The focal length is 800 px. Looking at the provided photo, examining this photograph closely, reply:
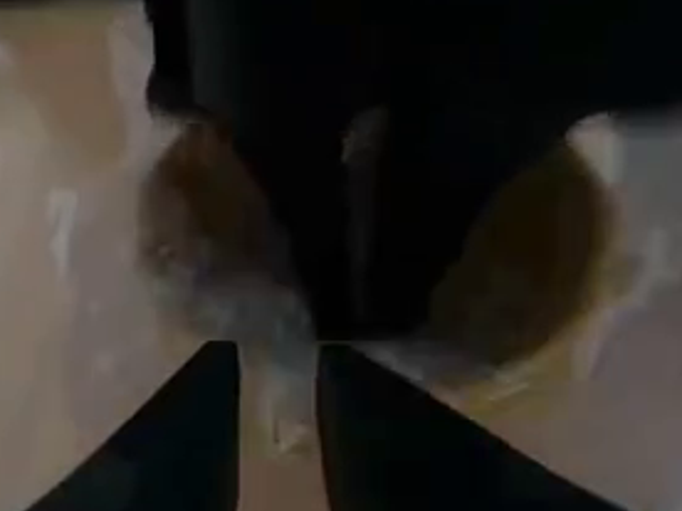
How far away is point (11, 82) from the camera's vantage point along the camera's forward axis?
1.167ft

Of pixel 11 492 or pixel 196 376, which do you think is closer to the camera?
pixel 196 376

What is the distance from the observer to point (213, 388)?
0.286 ft

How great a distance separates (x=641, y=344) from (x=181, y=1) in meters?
0.173

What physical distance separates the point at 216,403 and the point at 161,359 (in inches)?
6.89

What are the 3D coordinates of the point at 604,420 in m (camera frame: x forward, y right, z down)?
(0.233, 0.069, 0.045)

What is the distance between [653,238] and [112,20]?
264mm

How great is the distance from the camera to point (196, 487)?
6.5cm

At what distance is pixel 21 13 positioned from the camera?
39.6cm

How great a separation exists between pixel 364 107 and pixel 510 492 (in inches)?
2.92

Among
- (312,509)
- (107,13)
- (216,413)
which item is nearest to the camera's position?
(216,413)

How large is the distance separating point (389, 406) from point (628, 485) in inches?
6.20

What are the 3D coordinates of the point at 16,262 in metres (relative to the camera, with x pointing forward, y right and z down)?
(0.281, -0.120, 0.003)

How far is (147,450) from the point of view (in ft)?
0.233

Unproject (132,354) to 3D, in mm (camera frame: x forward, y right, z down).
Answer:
(253, -68, 32)

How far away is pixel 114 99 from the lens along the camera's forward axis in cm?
34.1

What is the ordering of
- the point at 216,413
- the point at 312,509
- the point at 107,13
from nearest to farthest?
the point at 216,413 → the point at 312,509 → the point at 107,13

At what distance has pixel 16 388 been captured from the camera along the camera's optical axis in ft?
0.804

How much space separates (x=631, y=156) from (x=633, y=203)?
0.95 inches

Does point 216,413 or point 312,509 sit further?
point 312,509

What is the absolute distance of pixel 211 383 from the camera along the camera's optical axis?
0.291 ft

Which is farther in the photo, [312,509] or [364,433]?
[312,509]

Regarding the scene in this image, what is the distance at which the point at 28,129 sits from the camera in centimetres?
33.2
